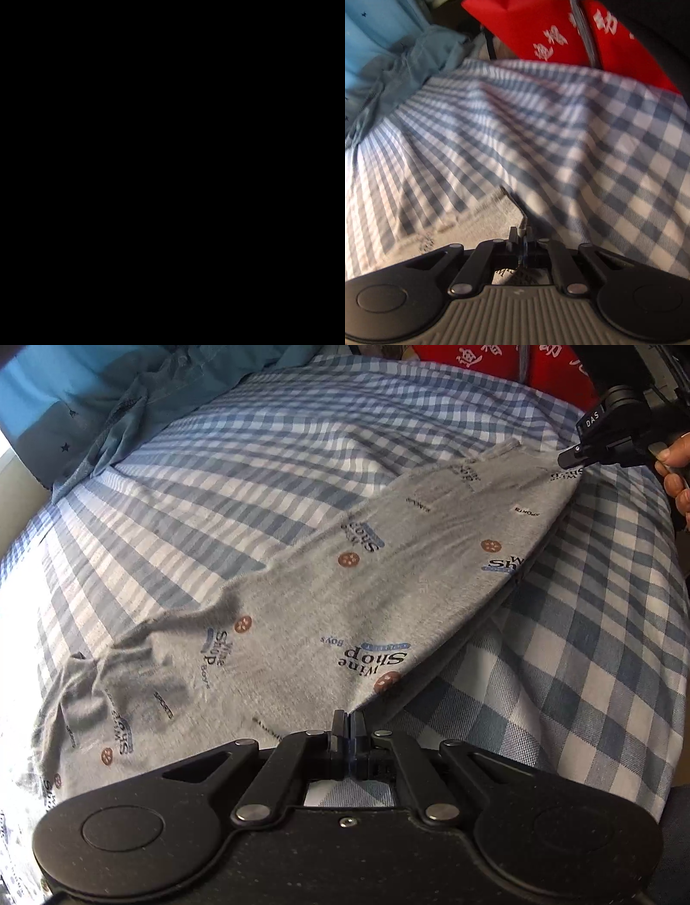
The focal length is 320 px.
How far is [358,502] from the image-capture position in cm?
30.1

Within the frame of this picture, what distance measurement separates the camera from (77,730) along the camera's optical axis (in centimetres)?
22.8

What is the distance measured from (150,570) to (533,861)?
0.397 m

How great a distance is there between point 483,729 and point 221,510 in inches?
13.71

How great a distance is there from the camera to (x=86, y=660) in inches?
9.60

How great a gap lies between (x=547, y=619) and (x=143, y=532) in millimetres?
470

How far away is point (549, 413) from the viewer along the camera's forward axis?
36.8 centimetres

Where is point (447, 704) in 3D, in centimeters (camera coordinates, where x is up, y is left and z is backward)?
(-4.0, -6.3, -19.9)

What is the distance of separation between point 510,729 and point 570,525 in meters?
0.226

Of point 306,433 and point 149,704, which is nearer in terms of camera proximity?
point 149,704

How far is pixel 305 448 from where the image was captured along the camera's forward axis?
0.375 m

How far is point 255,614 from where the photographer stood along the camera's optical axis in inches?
9.46

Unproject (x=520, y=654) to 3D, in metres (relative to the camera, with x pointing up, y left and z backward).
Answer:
(-0.009, -0.121, -0.206)

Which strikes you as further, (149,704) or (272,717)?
(149,704)

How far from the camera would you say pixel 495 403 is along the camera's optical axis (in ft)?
1.280

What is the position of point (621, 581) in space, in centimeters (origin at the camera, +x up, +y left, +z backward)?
(5.6, -25.3, -21.6)

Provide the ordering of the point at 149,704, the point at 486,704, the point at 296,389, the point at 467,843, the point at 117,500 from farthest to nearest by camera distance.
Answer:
the point at 296,389 → the point at 117,500 → the point at 149,704 → the point at 486,704 → the point at 467,843

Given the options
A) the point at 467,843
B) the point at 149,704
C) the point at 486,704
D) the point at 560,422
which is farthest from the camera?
the point at 560,422

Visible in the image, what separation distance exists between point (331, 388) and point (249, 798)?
0.672 meters

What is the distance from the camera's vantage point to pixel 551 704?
186mm

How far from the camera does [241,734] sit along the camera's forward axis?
0.641ft

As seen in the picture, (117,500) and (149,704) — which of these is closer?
(149,704)

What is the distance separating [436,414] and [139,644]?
0.487m
